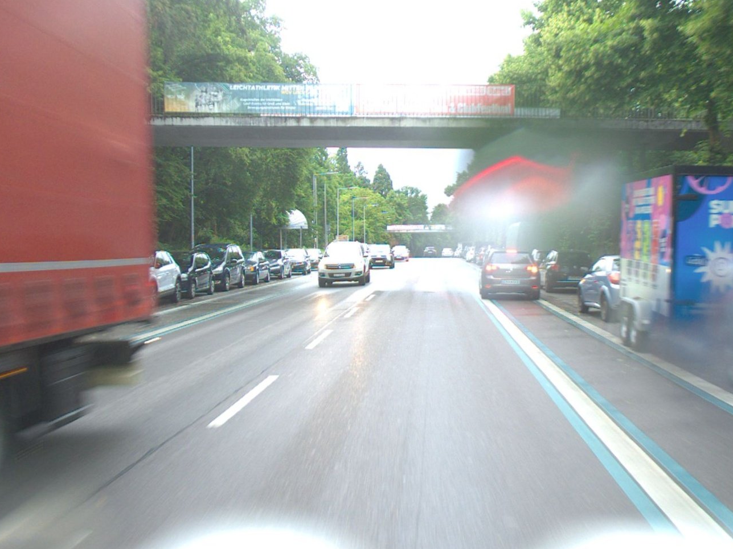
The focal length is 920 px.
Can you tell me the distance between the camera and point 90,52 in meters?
6.85

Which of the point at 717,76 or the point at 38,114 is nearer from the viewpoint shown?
the point at 38,114

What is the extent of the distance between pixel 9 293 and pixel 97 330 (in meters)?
1.97

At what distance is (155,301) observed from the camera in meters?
8.26

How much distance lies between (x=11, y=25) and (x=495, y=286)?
21548mm

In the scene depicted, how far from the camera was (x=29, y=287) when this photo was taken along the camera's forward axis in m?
5.72

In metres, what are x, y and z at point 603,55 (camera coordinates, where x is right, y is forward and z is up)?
(5.99, 22.78, 5.30)

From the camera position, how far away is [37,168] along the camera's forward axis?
5.94 m

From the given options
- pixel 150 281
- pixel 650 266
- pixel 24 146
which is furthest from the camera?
pixel 650 266

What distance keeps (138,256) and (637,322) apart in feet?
27.7

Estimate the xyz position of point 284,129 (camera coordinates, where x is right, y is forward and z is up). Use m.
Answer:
(-2.60, 29.40, 4.39)

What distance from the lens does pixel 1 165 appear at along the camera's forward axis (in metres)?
5.44

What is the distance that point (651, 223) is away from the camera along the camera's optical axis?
541 inches

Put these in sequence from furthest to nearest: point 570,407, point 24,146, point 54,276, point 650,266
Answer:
point 650,266 → point 570,407 → point 54,276 → point 24,146

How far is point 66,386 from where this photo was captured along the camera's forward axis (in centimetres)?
655

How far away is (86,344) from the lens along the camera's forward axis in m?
6.77

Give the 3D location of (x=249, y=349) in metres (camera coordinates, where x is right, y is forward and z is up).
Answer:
(-1.75, 14.03, -1.06)

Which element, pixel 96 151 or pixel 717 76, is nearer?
pixel 96 151

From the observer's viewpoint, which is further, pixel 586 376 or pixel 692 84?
pixel 692 84

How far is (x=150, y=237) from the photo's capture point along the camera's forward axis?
818 centimetres

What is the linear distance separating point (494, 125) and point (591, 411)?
2091 centimetres

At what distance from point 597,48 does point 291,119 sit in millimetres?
14208

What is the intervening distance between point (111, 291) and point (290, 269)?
140 feet
